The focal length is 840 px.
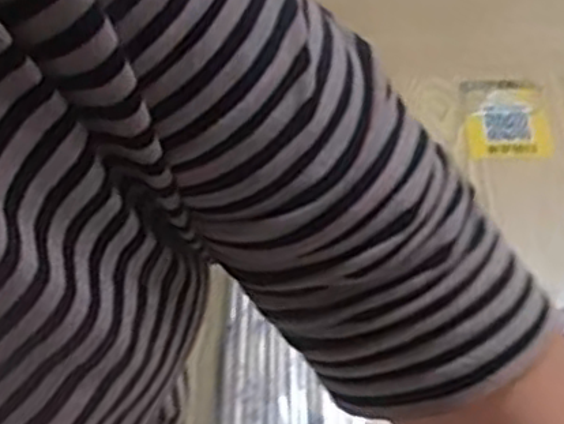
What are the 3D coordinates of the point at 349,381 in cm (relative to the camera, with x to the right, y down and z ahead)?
(2.7, 6.7, 33.7)

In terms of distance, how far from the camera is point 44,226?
24.4 centimetres

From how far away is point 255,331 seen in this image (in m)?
0.590

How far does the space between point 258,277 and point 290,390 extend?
26.1cm

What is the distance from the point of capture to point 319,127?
0.876 feet

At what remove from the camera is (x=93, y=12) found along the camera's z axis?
0.707 ft

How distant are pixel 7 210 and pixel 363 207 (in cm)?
11.5

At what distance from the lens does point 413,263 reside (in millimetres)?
307

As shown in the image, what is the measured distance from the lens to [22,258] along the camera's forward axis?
0.755ft

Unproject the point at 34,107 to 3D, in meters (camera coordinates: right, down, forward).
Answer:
(-0.064, -0.028, 0.226)

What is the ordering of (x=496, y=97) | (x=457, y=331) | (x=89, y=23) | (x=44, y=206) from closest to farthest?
(x=89, y=23)
(x=44, y=206)
(x=457, y=331)
(x=496, y=97)

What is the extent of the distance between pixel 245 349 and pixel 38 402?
0.329 meters

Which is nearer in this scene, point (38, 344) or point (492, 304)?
point (38, 344)

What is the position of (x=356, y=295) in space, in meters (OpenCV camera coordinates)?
(0.028, 0.032, 0.319)

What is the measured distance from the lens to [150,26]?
229 millimetres

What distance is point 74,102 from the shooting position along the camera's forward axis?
0.769 feet

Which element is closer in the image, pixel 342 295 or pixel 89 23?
pixel 89 23

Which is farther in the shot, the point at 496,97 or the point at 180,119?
the point at 496,97

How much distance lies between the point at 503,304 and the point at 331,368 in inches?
2.92

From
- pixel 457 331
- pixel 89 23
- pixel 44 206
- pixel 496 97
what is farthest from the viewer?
pixel 496 97

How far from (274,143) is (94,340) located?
0.082 metres

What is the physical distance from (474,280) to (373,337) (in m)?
0.045

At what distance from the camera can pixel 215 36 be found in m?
0.241
